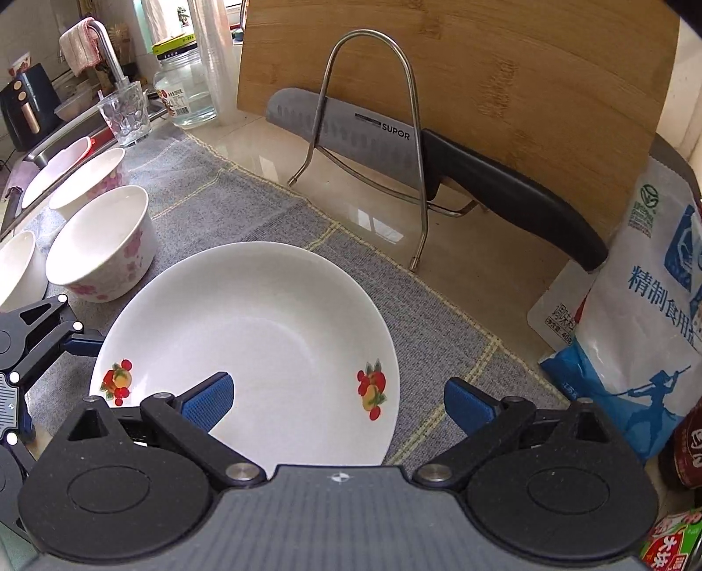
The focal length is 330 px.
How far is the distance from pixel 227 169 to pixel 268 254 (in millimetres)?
179

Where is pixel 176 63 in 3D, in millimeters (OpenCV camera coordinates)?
(-233, -337, 329)

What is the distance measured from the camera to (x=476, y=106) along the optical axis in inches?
6.25

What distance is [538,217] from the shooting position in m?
0.15

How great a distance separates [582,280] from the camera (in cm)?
16.8

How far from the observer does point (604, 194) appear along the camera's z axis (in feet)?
0.43

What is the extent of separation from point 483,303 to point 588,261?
0.08 metres

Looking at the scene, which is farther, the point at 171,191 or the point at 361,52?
the point at 171,191

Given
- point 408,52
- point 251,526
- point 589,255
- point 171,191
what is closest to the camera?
point 251,526

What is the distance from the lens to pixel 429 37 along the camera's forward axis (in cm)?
15.1

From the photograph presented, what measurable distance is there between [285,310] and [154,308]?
91mm

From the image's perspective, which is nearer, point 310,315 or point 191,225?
point 310,315

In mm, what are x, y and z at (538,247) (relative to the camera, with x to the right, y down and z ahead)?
(165, -44, 235)

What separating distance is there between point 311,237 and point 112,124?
43.1cm

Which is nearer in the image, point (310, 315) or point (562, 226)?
point (562, 226)

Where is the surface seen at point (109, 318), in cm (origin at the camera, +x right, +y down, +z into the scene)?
(-18.9, 1.4, 21.9)

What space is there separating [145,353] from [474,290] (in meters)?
0.23

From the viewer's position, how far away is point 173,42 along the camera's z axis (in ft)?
1.00

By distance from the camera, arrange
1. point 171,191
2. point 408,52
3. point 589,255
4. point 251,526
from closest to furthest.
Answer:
point 251,526, point 589,255, point 408,52, point 171,191

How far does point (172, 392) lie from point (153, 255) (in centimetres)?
12.4

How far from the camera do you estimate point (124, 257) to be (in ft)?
0.65

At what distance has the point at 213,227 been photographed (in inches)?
10.42

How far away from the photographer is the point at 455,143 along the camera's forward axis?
0.17 meters
